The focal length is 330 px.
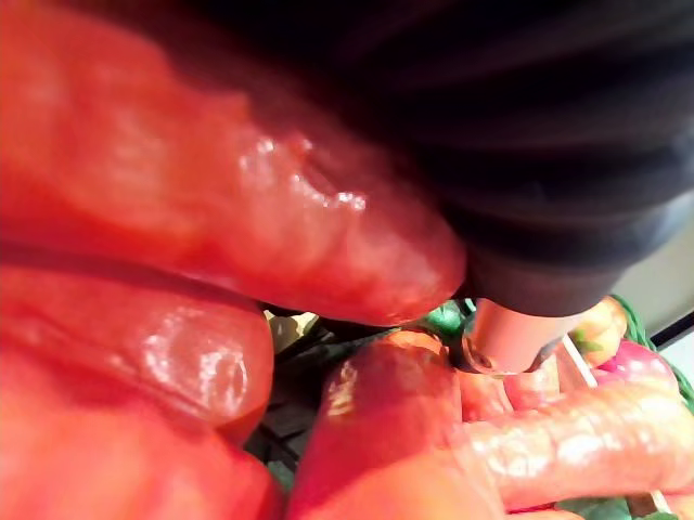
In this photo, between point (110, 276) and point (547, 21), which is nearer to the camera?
point (547, 21)

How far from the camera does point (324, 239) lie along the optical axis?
0.060 meters

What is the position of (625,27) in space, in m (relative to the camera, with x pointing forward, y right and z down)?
(0.039, 0.033, -0.030)

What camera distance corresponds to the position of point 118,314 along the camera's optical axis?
2.49 inches

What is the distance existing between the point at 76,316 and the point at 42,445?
2.2 centimetres

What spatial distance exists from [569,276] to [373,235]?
0.038 meters

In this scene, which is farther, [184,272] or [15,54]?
[184,272]

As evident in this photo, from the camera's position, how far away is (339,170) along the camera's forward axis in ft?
0.197

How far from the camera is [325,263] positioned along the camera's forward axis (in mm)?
62

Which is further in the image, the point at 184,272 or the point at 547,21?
the point at 184,272

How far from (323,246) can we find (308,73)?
0.102ft

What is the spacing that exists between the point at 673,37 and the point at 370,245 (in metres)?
0.048

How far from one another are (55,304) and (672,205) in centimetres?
10.7

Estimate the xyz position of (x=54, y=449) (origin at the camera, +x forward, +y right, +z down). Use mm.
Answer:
(49, -46, 27)

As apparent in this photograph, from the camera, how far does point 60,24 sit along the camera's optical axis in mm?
45

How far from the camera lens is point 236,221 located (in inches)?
2.27

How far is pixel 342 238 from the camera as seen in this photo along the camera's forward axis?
6.1 cm

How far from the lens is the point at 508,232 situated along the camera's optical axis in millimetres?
61

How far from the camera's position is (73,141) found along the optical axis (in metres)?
0.049

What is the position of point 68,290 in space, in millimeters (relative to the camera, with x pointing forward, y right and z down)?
(62, -54, 4)

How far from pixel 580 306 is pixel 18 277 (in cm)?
11.1
